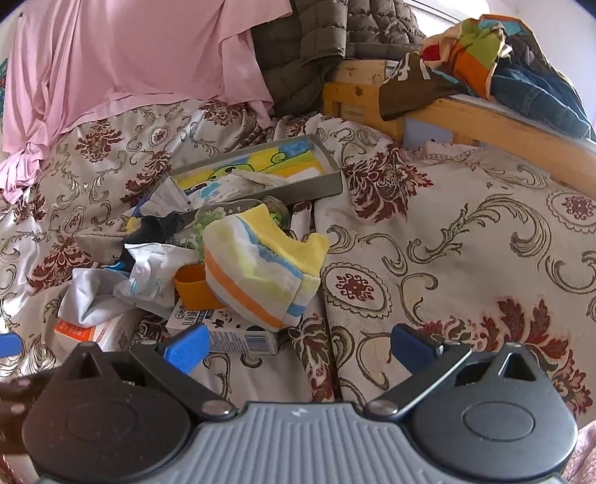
1. What distance separates the spot at pixel (x=134, y=121) from the camera, in cm?
65.1
2. What distance separates the spot at pixel (x=497, y=151) from the camera, in cm?
32.2
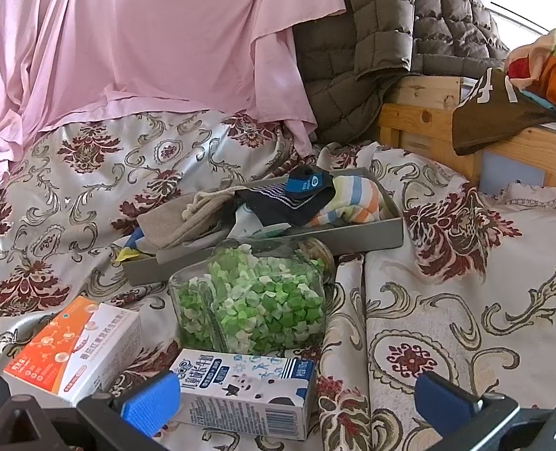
3. What distance separates the spot at pixel (x=391, y=251) from the camera, in cm?
40.6
4. What distance separates the spot at pixel (x=475, y=359) from the camera, in cm?
25.1
